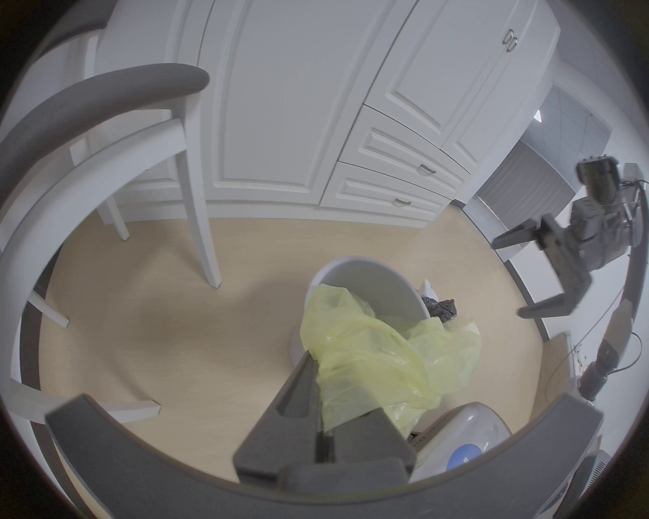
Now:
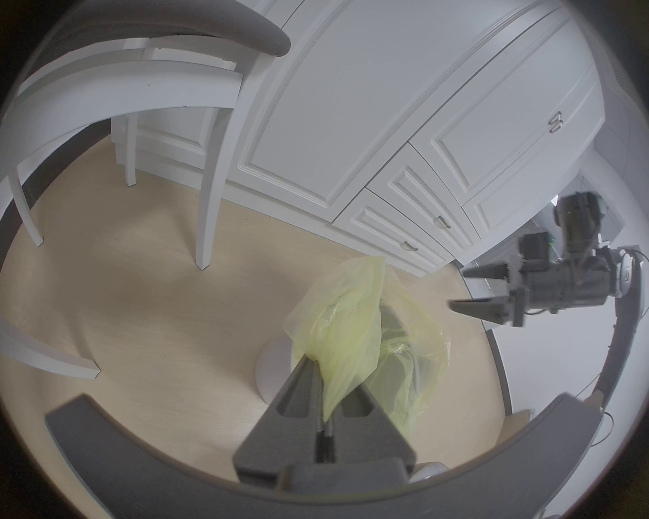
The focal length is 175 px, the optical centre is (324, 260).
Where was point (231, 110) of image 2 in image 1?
[185, 151]
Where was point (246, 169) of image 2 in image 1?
[222, 184]
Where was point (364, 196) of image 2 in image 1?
[341, 170]
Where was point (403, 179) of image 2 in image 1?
[372, 141]
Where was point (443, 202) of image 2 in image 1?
[420, 150]
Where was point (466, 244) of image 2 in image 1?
[457, 183]
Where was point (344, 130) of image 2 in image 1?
[298, 116]
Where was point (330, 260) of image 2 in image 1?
[328, 239]
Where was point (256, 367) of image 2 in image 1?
[290, 356]
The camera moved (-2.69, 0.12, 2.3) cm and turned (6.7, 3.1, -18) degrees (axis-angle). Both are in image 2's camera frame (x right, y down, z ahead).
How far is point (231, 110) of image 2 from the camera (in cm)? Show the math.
Same point in image 1: (185, 151)
Lens distortion: too large to triangulate
Estimated depth ≈ 13.7 cm
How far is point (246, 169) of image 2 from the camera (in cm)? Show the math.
Same point in image 1: (222, 184)
Lens distortion: too large to triangulate
Estimated depth ≈ 43.0 cm
